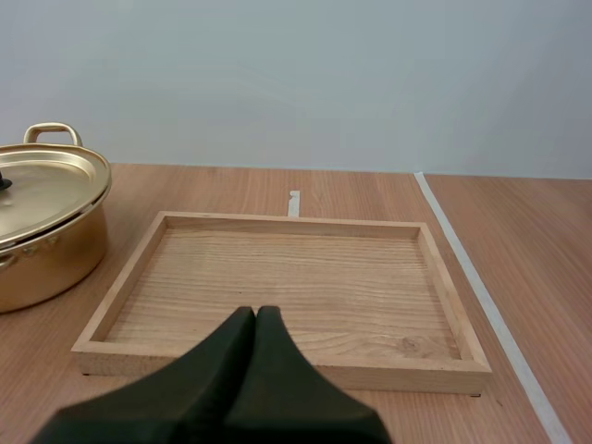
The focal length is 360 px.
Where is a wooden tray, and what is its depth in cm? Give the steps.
Location: (364, 293)
Edges: (107, 293), (464, 309)
Apparent span = √((464 − 107)² + (309 − 293)²) = 357 px
Actual span ≈ 26.0 cm
Depth = focal length × actual span / apparent span = 360 × 26.0 / 357 = 26.2 cm
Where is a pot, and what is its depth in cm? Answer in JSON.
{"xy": [54, 185], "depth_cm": 28.8}
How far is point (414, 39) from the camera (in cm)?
38.5
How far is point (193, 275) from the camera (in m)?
0.30
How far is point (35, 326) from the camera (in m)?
0.26
